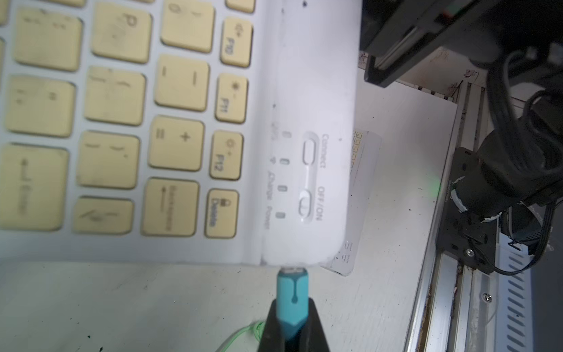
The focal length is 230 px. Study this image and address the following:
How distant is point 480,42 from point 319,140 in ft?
0.266

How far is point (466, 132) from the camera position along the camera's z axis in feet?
1.354

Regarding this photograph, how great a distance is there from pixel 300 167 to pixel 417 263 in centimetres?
29.5

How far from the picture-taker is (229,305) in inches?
10.31

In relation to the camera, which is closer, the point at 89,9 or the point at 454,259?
the point at 89,9

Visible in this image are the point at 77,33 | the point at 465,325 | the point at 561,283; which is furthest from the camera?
the point at 561,283

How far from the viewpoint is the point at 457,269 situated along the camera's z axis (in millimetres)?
286

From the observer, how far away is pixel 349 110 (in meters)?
0.080

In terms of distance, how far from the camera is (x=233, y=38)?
7.4cm

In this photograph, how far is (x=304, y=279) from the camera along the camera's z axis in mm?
79

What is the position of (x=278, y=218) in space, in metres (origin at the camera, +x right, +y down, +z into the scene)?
(-0.001, 0.012, 0.072)

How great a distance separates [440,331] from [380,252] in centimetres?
10.0

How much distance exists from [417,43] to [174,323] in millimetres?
313

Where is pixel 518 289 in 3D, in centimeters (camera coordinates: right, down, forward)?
(30.1, 13.5, 26.8)

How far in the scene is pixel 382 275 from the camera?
27.9cm

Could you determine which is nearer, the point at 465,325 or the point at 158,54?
the point at 158,54

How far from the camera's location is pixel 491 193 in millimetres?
280

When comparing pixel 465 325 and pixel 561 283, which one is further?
pixel 561 283

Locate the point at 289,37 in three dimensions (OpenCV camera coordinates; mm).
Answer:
(3, -44, 77)

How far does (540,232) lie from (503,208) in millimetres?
63

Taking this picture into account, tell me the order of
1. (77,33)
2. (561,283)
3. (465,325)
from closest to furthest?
(77,33), (465,325), (561,283)

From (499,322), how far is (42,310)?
1.705 ft

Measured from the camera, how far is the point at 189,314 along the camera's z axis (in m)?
0.257
